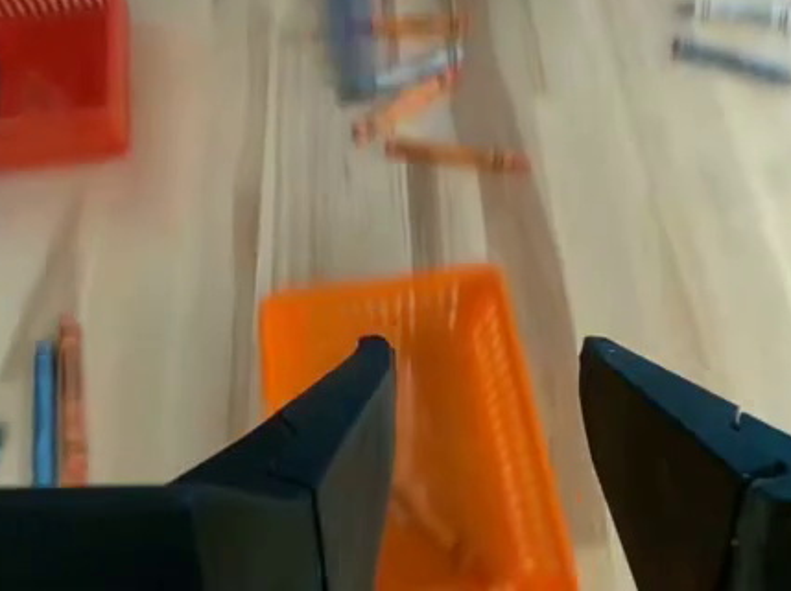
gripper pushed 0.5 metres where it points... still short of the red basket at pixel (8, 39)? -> No.
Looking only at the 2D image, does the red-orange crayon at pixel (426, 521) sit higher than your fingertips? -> No.
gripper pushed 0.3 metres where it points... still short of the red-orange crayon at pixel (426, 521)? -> No.
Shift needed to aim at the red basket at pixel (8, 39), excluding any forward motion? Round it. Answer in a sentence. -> Depth aside, aligning with the red basket at pixel (8, 39) needs a move of 0.30 metres left and 0.06 metres up.
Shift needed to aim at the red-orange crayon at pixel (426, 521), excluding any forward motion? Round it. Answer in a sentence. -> The in-plane displacement between the gripper axis and the red-orange crayon at pixel (426, 521) amounts to 0.02 metres left and 0.16 metres down.
